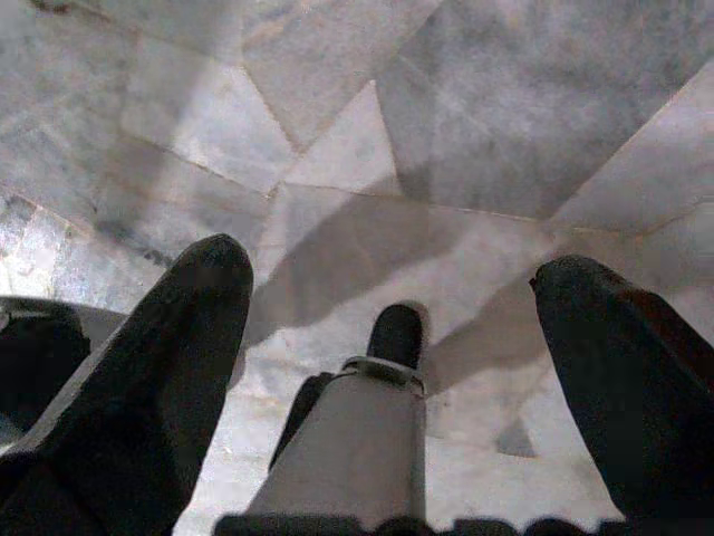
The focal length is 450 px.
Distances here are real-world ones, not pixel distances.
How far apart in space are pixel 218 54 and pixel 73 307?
1.387 feet

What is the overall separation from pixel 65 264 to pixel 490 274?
24.64 inches

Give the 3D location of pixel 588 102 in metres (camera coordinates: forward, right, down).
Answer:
(0.560, 0.291, -0.202)

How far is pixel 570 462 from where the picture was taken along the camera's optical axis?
0.588 metres

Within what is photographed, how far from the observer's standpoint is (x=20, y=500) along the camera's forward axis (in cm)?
6.2

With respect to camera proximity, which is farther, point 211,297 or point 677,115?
point 677,115

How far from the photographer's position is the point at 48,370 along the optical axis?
308 mm

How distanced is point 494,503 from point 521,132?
1.608 feet

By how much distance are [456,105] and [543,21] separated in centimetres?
14.6

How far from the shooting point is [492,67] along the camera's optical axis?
1.894 ft

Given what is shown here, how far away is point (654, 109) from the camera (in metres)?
0.548

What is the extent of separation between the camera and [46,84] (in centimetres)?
68.4

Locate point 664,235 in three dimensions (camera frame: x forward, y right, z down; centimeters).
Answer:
(55.4, 38.2, -3.6)

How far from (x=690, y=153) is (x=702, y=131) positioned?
2.9cm

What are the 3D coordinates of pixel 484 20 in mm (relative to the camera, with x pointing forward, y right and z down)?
(577, 167, -312)

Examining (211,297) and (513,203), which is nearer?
(211,297)

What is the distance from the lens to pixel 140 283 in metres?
0.668

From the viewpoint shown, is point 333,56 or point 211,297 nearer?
point 211,297

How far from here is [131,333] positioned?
7.2cm

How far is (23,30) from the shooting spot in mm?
688

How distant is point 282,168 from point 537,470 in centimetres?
53.3
